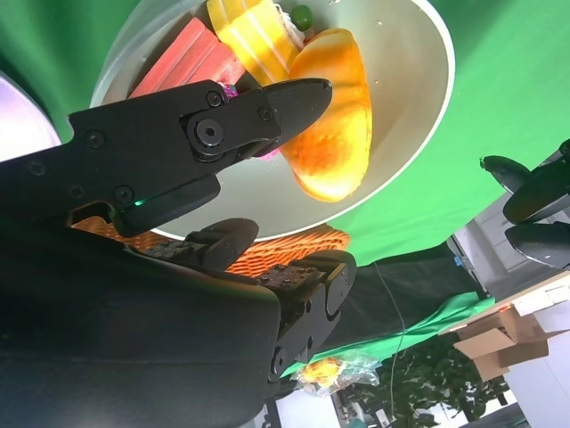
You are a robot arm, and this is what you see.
In this photo, of pixel x=488, y=331 and pixel x=396, y=396, the more distant one is pixel x=396, y=396.
In the real scene, pixel x=488, y=331 and pixel x=400, y=294 are separated by 1.19m, point to point.
Pixel x=400, y=294 has a depth from the camera of 1.06m.
Looking at pixel x=375, y=180 and pixel x=489, y=337, what sits nearer the lens is pixel x=375, y=180.
From where the picture was taken, pixel x=519, y=335 is about 1.86m away.
The distance between the lens and pixel x=474, y=178 is 0.50m.
The actual distance between pixel x=474, y=178 and pixel x=375, y=180 is close to 0.31m.
